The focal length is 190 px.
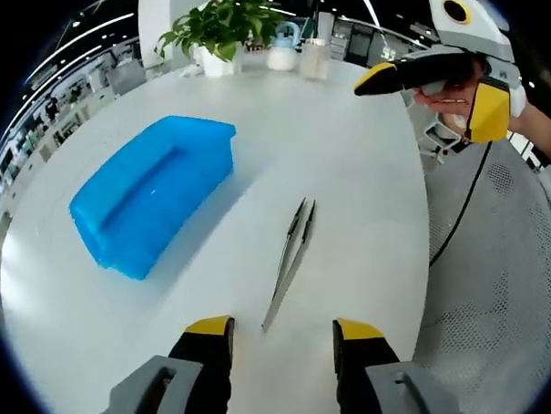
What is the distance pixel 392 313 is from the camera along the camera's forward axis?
12.0 cm

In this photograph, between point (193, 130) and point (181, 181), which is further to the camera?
point (193, 130)

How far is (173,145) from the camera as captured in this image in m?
0.231

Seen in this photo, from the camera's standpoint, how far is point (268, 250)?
157 millimetres

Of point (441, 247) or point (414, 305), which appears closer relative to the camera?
point (414, 305)

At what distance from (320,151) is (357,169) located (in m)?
0.054

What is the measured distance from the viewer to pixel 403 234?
16.9 centimetres

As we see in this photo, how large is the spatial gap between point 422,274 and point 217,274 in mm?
192

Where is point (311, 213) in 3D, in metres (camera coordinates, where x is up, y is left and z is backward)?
(-0.006, -0.034, -0.176)

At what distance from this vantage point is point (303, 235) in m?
0.162

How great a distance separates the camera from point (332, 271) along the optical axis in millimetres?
146

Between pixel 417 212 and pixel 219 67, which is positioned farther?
pixel 219 67

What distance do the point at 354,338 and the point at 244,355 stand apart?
0.080 meters

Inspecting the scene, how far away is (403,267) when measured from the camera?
146mm

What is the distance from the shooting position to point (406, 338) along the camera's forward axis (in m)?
0.104

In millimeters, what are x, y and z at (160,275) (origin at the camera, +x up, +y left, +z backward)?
(-56, 100, -137)

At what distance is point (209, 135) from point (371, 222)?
19.4 cm

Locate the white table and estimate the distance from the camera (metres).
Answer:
(365, 171), 0.227 metres
